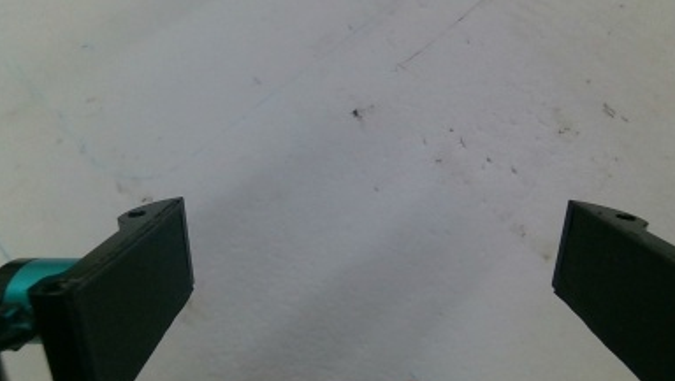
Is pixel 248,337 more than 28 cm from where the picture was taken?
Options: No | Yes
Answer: No
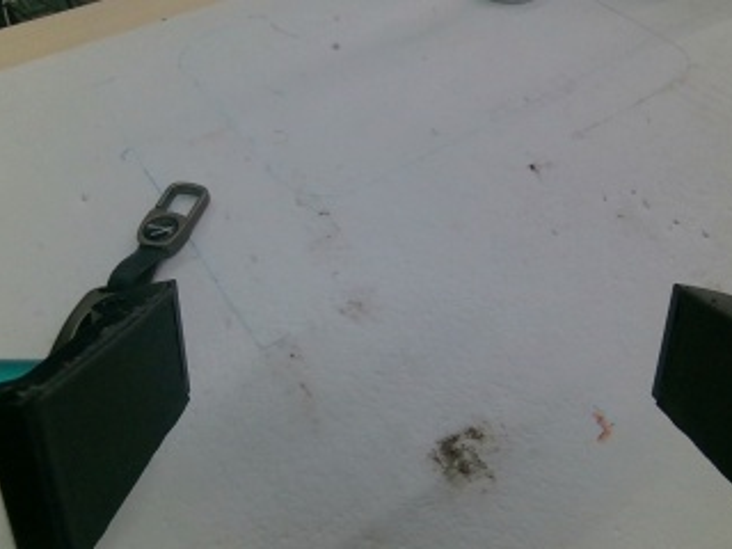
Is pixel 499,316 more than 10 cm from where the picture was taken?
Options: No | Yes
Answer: Yes
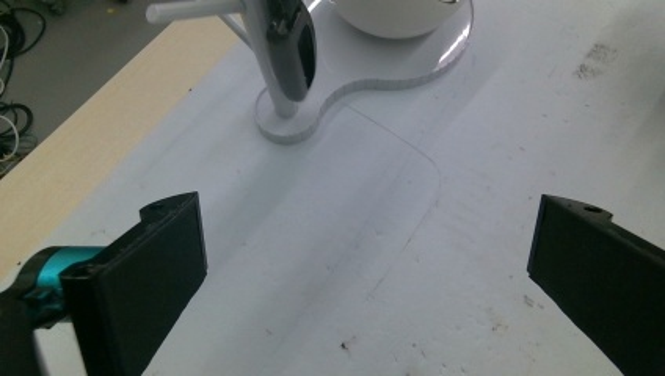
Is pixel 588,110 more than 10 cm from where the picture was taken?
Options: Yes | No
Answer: Yes
